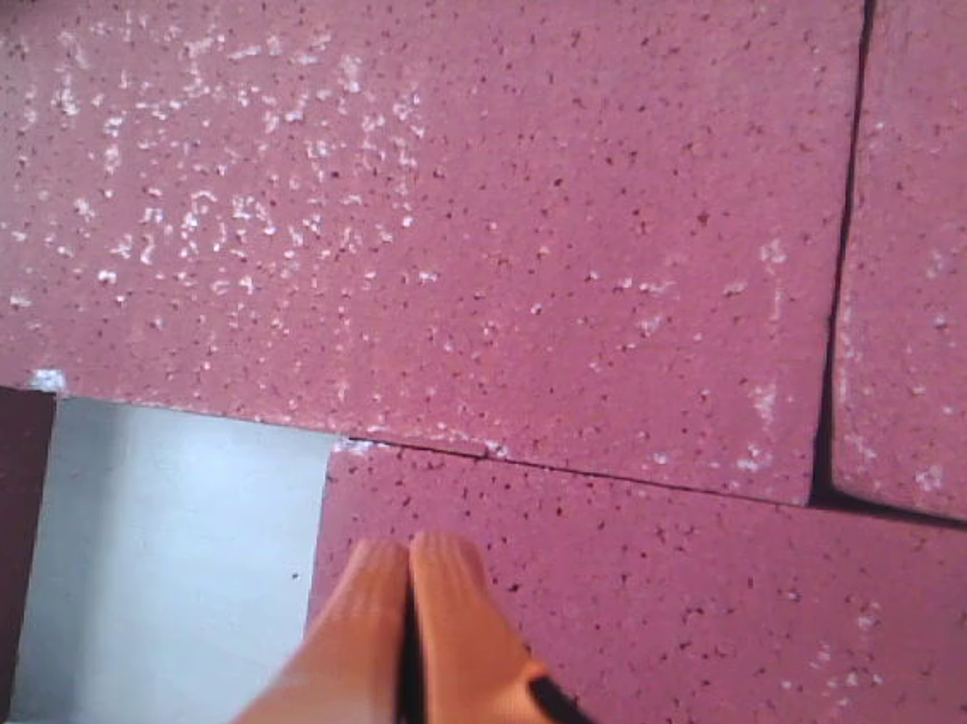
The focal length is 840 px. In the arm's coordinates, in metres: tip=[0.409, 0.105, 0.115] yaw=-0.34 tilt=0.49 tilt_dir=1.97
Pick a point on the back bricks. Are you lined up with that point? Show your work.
Back bricks: at (387, 225)
Spot straight below the gripper: (523, 513)
Offset right in the picture ≈ -0.036 m
Offset up in the picture ≈ 0.070 m
Picture right, in the arm's axes = (cos(yaw), sin(yaw)) = (cos(-0.34), sin(-0.34)) = (0.943, -0.333)
Picture up, in the arm's axes = (-sin(yaw), cos(yaw)) = (0.333, 0.943)
Move = offset right · picture right + offset up · picture up = -0.036 · (0.943, -0.333) + 0.070 · (0.333, 0.943) = (-0.011, 0.078) m
New position = tip + move = (0.409, 0.105) + (-0.011, 0.078) = (0.398, 0.183) m
Distance to move = √((-0.011)² + 0.078²) = 0.079 m
Lined up (within 0.02 m)? 0.079 ≥ 0.02, so no
